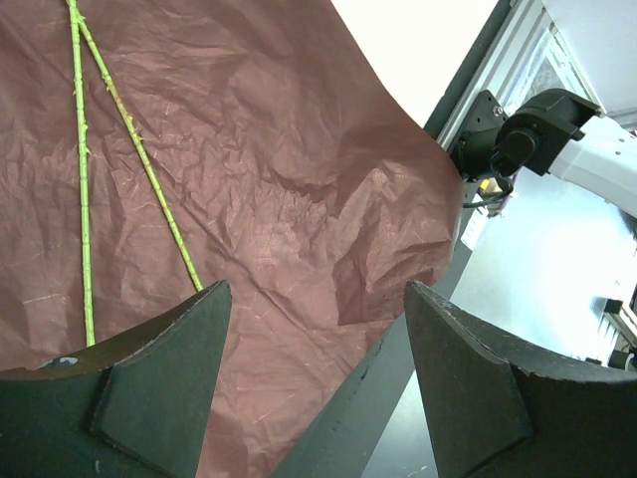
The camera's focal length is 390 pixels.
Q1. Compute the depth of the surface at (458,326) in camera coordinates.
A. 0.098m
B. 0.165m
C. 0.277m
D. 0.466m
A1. A

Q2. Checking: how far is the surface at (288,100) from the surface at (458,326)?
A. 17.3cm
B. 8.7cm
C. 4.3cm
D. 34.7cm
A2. D

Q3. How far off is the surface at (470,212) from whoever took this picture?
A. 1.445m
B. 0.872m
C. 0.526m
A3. C

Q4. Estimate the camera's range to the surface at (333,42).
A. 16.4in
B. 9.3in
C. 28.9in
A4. A

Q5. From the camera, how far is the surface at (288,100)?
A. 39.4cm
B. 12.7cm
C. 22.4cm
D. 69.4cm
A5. A

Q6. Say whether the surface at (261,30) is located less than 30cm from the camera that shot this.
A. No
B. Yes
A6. A

